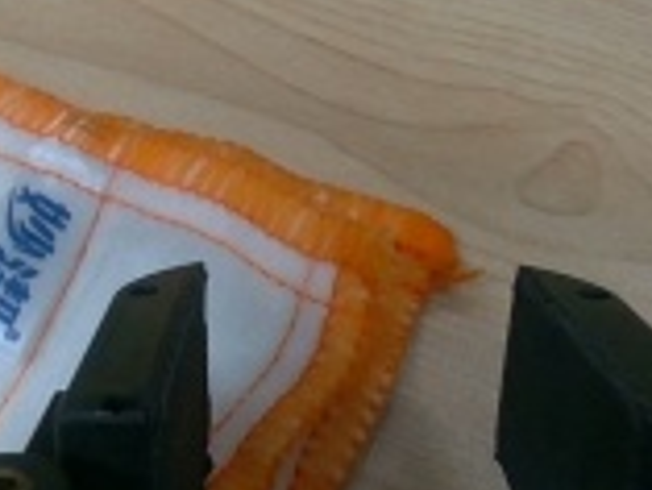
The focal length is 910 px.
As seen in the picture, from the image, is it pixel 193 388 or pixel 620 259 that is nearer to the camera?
pixel 193 388

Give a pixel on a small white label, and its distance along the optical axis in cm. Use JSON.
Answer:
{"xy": [18, 271], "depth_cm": 12.4}

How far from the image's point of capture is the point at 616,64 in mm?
155

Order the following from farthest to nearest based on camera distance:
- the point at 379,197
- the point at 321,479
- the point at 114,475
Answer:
1. the point at 379,197
2. the point at 321,479
3. the point at 114,475

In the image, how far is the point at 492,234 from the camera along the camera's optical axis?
13.9 centimetres

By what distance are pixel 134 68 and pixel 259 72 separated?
0.021 metres

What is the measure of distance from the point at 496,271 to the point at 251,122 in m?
0.046

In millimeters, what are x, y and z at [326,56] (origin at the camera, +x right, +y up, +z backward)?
(0, 32, -154)

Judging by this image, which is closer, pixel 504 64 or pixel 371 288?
pixel 371 288

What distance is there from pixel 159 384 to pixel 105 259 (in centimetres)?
5.7

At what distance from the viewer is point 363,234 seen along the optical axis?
131mm

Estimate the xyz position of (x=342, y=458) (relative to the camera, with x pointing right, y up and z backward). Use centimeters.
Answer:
(0.2, -2.9, -12.1)

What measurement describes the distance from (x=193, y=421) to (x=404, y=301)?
0.050 meters

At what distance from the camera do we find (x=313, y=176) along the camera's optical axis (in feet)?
0.469

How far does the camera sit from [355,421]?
123mm

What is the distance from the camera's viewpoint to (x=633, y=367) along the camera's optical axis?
7.8 centimetres

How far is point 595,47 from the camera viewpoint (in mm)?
157

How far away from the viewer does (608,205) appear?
14.2 centimetres
